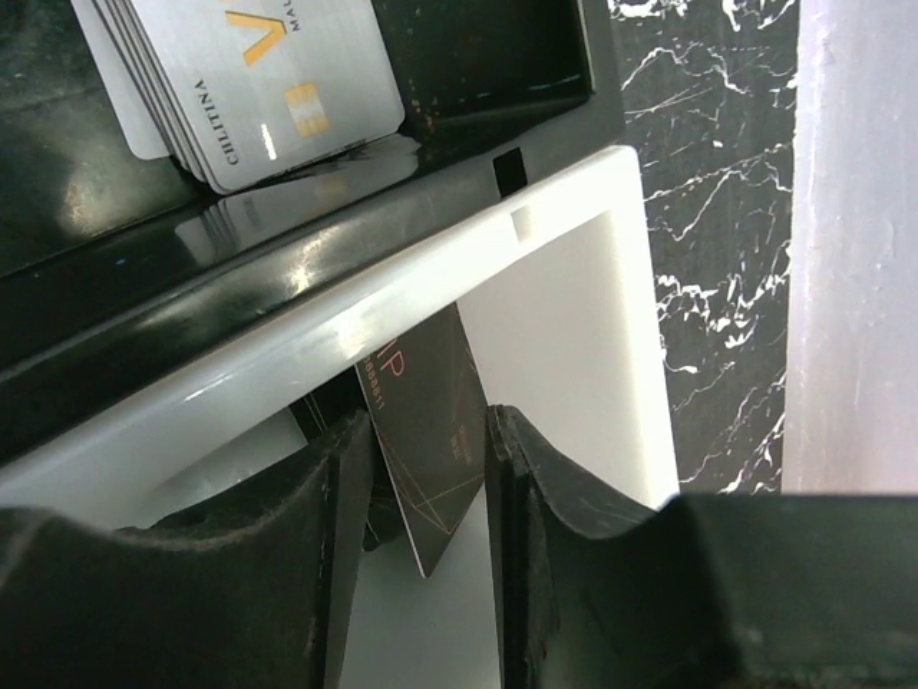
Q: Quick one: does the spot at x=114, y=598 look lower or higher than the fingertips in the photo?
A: Lower
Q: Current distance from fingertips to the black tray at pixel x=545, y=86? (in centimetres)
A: 8.3 centimeters
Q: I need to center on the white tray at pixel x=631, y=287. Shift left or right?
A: Right
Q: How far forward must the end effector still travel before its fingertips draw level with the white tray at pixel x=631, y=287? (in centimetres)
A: 0.7 centimeters
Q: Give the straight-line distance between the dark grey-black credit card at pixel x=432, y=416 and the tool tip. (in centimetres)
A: 1.9 centimeters
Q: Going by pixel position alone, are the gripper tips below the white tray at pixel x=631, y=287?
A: Yes
